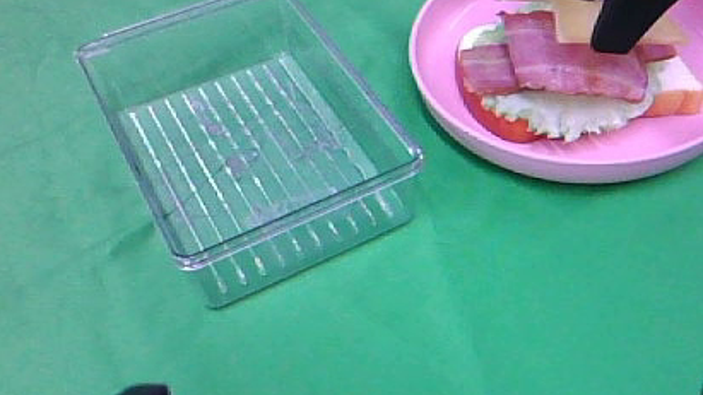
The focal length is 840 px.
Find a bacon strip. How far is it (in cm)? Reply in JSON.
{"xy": [548, 65], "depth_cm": 47.2}
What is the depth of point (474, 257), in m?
0.448
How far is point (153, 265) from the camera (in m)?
0.451
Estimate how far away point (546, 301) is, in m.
0.429
